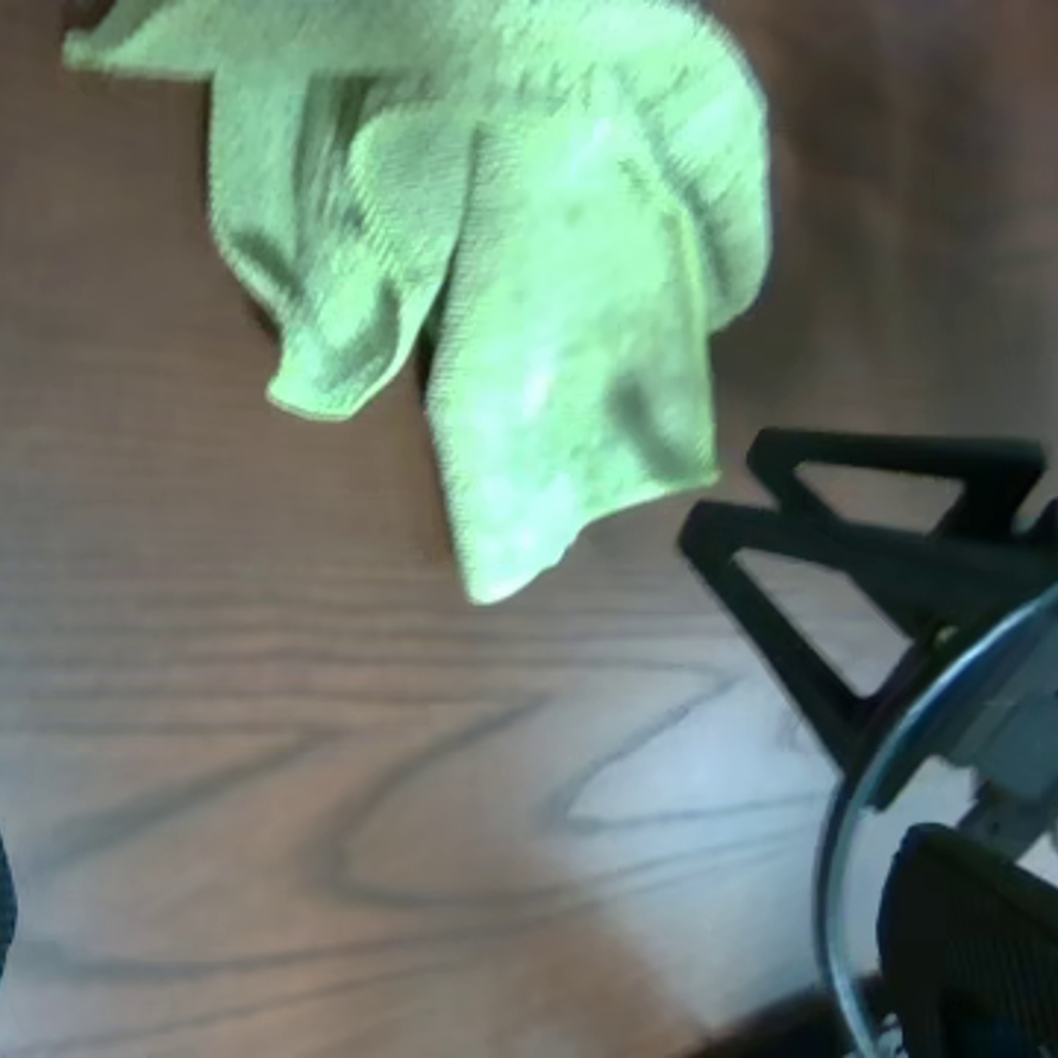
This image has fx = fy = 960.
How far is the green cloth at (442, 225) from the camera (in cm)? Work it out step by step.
Real size ≈ 12.4 cm
Edge pixels: (278, 325), (733, 49)
Size in the image = √((733 − 278)² + (325 − 49)²) = 532 px
Depth = focal length × real size / size in the image = 960 × 12.4 / 532 = 22.4 cm
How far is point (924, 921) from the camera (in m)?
0.087
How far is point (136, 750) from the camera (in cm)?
24.9
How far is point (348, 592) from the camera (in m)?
0.276
